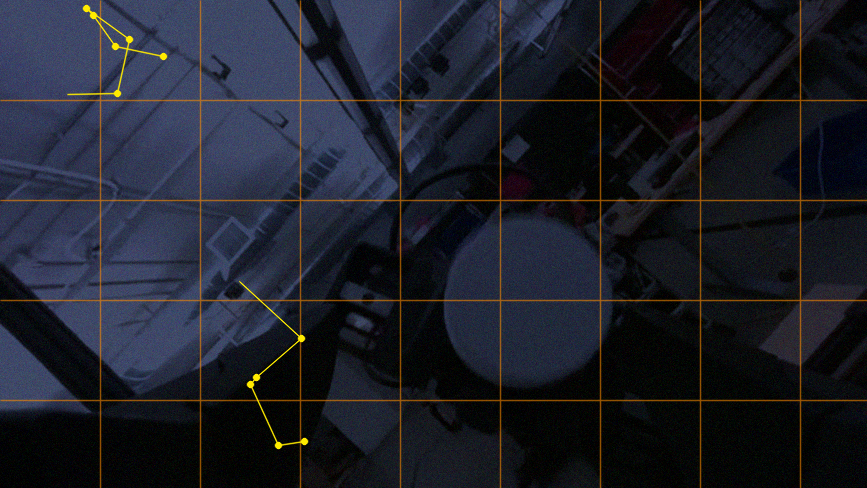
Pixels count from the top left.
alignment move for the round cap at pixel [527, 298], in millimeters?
The move is 9 mm to the right and 12 mm up.
